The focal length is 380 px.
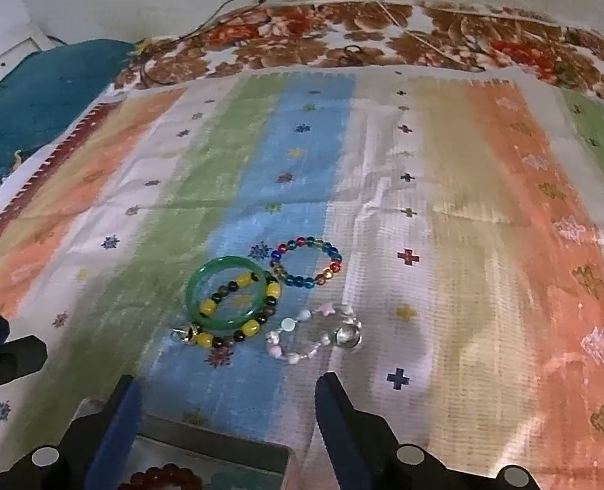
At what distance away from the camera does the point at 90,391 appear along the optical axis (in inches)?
10.36

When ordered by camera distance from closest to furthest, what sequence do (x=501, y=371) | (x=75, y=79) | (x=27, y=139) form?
(x=501, y=371) < (x=27, y=139) < (x=75, y=79)

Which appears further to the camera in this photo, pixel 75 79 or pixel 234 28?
pixel 234 28

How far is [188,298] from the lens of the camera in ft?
1.08

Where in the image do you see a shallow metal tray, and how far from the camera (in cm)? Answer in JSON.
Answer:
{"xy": [260, 454], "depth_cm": 18.2}

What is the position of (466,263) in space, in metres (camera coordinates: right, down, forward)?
(0.147, 0.013, 0.313)

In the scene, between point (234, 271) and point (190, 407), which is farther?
point (234, 271)

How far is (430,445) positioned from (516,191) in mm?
296

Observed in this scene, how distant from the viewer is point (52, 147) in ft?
2.20

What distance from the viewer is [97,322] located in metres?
0.32

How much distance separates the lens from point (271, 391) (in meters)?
0.26

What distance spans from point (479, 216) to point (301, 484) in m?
0.29

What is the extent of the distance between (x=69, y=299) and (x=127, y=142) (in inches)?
13.47

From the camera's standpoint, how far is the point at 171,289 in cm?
34.5

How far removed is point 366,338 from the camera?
0.28m

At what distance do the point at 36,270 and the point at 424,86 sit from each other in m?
0.65

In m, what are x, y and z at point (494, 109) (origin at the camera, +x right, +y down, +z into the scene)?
(0.312, -0.220, 0.518)

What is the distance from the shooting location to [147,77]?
817 mm
